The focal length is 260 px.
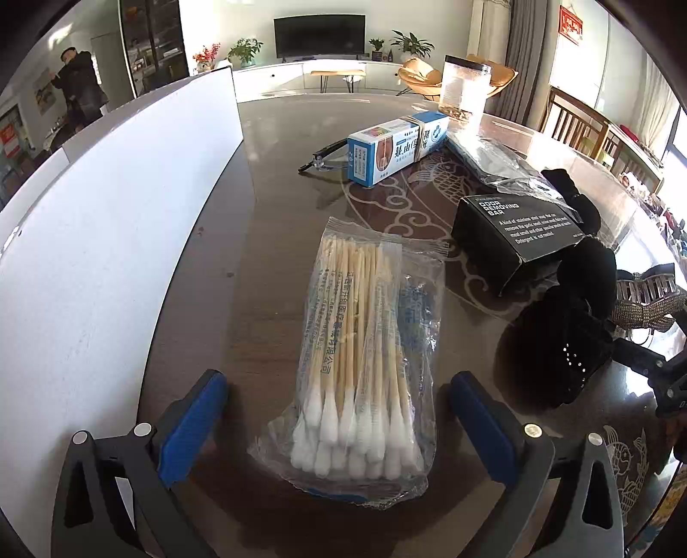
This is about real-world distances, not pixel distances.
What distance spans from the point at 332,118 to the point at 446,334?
12.41 inches

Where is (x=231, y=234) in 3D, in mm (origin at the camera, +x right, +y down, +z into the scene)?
(-70, -42, 163)

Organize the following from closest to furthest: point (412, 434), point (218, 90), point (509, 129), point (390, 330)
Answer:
point (412, 434) < point (390, 330) < point (218, 90) < point (509, 129)

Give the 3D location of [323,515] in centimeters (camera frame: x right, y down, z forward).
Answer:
(-0.5, 8.5, 7.8)

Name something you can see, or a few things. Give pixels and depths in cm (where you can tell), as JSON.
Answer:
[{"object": "desk", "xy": [275, 223], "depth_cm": 16.7}, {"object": "white board", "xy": [107, 240]}, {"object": "cotton-swab bag", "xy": [365, 368], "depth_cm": 8.9}]

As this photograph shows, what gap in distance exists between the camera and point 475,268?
0.146 metres

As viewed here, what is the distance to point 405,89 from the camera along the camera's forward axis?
6.108ft

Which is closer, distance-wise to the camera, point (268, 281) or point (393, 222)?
point (268, 281)

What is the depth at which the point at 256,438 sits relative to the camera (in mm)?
96

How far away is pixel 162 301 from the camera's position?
134 mm

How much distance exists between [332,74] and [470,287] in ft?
8.034

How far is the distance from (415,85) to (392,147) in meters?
1.834

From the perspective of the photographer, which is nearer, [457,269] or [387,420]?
[387,420]

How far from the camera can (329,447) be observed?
74 mm

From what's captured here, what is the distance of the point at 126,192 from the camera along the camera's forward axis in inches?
3.69

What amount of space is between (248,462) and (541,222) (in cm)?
21.3

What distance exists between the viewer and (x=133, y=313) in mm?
107

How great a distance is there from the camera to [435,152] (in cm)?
23.5
